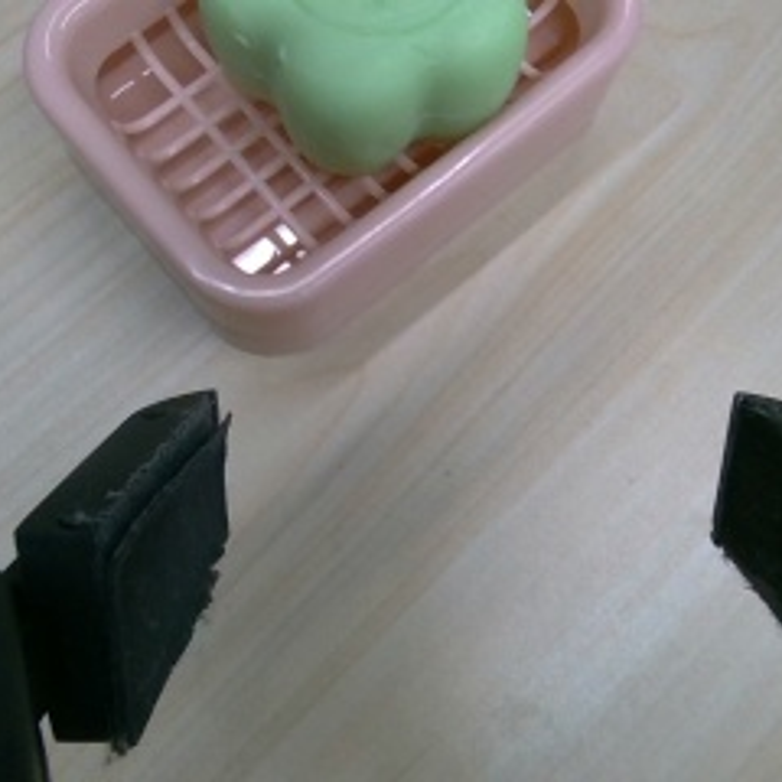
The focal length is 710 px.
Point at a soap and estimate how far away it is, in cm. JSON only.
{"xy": [369, 63], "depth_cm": 12.8}
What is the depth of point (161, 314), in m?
0.168
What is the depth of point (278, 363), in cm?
16.8
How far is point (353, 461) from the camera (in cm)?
16.7
